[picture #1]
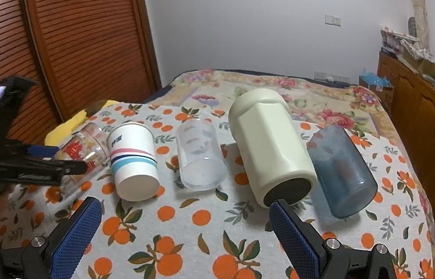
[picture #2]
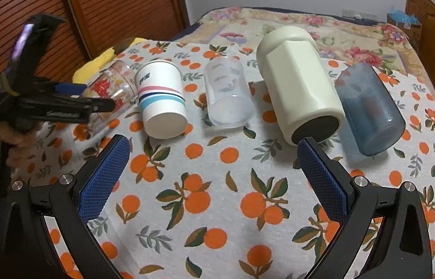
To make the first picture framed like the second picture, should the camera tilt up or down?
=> down
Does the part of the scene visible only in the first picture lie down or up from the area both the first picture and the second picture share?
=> up
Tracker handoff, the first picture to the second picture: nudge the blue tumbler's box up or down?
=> up
